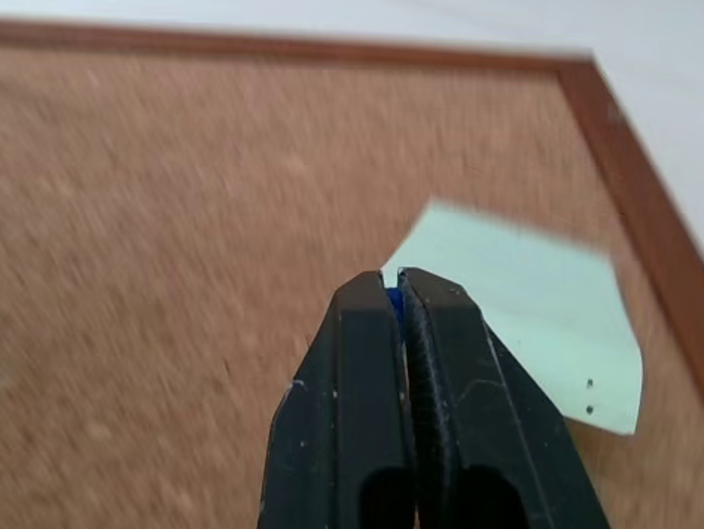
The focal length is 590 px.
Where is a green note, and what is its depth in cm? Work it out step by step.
Pixel: (533, 313)
Edge pixels: (420, 214), (642, 377)
Size in pixels = sqrt((642 - 420)**2 + (377 - 214)**2) = 275 px
True size ~ 6.8 cm
Distance = focal length * true size / size in pixels = 590 * 6.8 / 275 = 14.6 cm
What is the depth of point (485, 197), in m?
0.174
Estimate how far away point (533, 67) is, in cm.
22.9
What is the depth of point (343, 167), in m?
0.180
